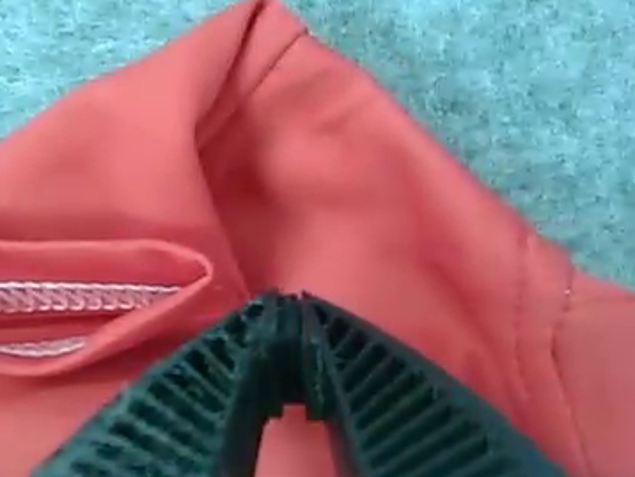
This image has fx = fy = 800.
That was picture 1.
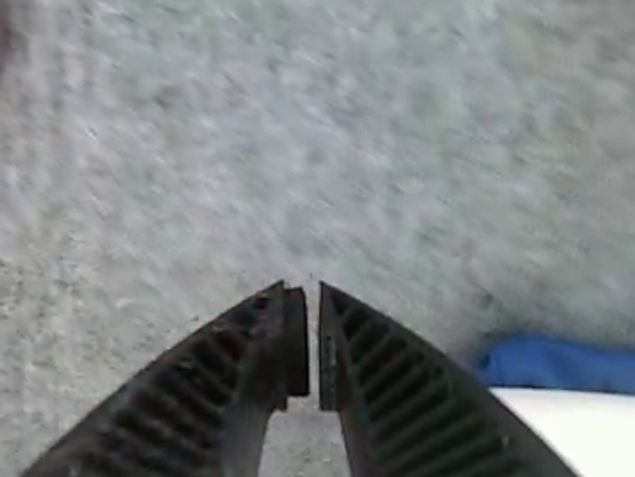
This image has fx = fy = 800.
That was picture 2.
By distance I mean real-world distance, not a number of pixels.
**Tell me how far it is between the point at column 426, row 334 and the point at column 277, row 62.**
83 mm

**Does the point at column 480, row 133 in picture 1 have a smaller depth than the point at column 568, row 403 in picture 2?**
Yes

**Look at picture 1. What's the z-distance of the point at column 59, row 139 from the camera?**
143 mm

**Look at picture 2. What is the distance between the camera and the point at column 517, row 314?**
214 mm

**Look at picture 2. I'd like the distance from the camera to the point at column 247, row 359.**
113 mm

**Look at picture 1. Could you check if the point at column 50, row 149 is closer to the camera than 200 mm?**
Yes

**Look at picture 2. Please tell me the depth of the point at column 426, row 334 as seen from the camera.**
217 mm

